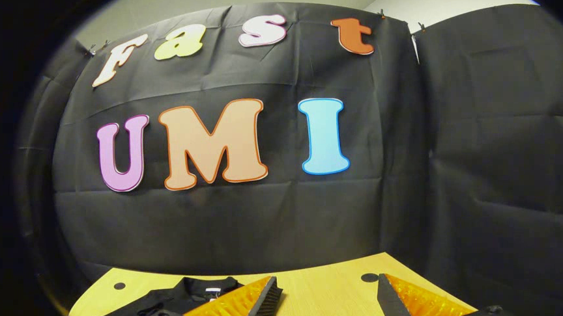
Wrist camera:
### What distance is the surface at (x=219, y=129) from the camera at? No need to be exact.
The camera is 26 inches from the surface at (x=219, y=129).

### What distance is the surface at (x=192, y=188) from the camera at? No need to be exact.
The camera is 25 inches from the surface at (x=192, y=188).

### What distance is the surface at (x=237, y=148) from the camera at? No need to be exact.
The camera is 26 inches from the surface at (x=237, y=148).

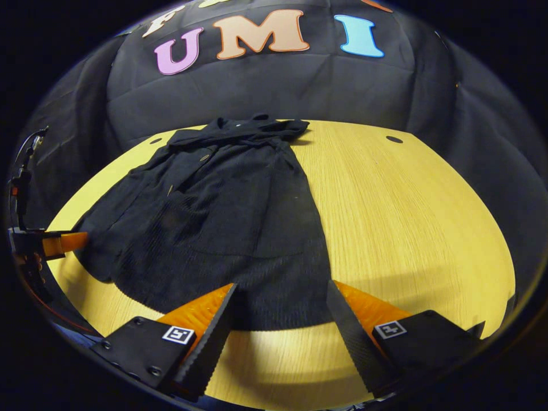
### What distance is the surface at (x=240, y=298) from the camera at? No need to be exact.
The camera is 5 inches from the surface at (x=240, y=298).

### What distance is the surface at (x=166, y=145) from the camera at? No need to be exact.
The camera is 14 inches from the surface at (x=166, y=145).

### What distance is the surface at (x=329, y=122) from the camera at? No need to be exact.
The camera is 21 inches from the surface at (x=329, y=122).

